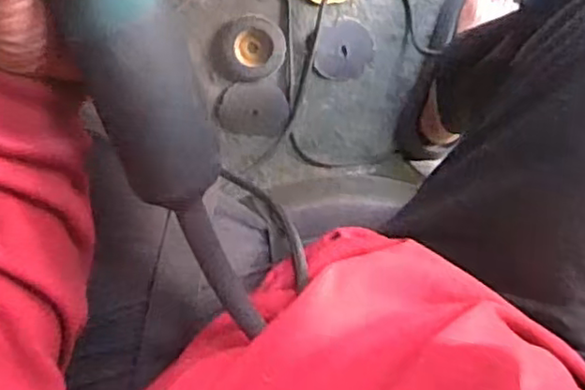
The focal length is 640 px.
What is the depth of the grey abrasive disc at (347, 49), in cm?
93.7
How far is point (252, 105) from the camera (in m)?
0.925
